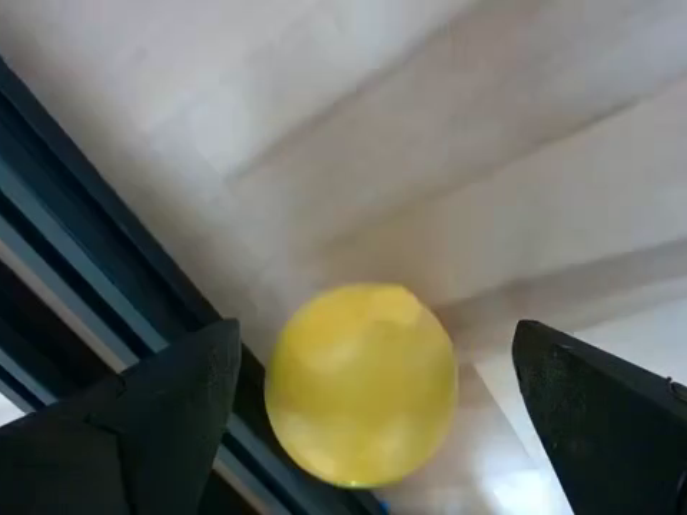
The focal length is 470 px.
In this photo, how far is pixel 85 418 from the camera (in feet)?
0.199

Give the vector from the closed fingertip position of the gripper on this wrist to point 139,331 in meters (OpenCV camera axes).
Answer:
(-0.058, -0.002, 0.001)

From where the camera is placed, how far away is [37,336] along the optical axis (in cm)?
12.2

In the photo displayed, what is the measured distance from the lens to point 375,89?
0.288ft

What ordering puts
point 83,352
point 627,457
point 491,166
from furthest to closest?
point 83,352 → point 491,166 → point 627,457

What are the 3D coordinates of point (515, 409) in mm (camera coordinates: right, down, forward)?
(46, 41, 124)

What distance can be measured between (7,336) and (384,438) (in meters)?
0.102

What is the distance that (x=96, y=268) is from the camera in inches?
4.07

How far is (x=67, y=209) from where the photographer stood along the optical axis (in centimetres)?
10.1

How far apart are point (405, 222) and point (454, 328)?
3.1 centimetres

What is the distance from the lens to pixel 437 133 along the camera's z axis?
3.55 inches

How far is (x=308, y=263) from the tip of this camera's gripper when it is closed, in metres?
0.025

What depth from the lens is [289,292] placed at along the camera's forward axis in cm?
11.7

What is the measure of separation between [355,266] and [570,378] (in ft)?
0.164

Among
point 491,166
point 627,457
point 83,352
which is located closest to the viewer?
point 627,457

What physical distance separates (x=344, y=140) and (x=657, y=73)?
0.183 feet

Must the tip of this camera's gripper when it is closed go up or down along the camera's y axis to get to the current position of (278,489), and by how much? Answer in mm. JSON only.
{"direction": "down", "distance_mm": 48}

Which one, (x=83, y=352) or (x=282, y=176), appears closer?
(x=282, y=176)

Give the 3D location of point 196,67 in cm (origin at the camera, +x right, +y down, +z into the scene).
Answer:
(-2.9, -3.7, 9.1)

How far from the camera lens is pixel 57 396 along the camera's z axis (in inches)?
4.91

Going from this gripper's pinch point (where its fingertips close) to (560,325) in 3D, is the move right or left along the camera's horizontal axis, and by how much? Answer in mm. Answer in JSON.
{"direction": "right", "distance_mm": 42}

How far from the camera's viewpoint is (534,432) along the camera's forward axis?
0.127 meters

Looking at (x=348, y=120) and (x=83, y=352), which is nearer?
(x=348, y=120)

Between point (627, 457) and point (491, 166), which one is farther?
point (491, 166)

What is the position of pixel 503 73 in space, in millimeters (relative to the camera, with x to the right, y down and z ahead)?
(28, -33, 83)

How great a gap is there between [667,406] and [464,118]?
0.057 metres
